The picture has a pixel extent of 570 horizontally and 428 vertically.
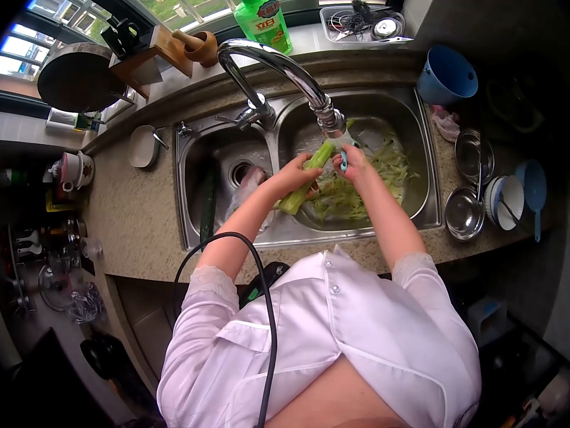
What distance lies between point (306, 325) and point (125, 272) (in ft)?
2.812

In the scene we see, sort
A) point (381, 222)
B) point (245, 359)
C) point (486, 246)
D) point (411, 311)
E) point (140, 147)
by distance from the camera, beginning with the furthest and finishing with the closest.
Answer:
1. point (140, 147)
2. point (486, 246)
3. point (381, 222)
4. point (411, 311)
5. point (245, 359)

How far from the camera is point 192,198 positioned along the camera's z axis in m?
0.715

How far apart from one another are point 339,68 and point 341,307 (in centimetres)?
56.4

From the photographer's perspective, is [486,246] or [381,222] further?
[486,246]

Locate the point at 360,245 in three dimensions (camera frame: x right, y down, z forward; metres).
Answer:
(0.193, 0.081, 0.539)

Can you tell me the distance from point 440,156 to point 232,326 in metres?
0.616

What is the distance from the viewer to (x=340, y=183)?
62.9cm

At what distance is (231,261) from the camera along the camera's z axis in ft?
1.256

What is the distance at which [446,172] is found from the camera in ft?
1.560

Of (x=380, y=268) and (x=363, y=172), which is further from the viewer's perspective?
(x=380, y=268)

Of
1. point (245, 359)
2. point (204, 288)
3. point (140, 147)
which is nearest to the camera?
point (245, 359)

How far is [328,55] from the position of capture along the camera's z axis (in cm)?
45.7

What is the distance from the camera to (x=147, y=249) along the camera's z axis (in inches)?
26.71

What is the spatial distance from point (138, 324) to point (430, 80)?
1.575 m

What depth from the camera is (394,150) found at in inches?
26.53

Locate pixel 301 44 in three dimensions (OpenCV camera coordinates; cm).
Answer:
(3.6, -46.4, 47.1)

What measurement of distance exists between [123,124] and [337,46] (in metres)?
0.779

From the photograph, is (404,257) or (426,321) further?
(404,257)

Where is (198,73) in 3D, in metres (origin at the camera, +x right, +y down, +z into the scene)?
(-0.265, -0.414, 0.520)

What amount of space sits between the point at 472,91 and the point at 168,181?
35.87 inches

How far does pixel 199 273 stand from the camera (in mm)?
341

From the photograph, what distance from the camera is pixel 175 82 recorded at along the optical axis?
0.539 meters
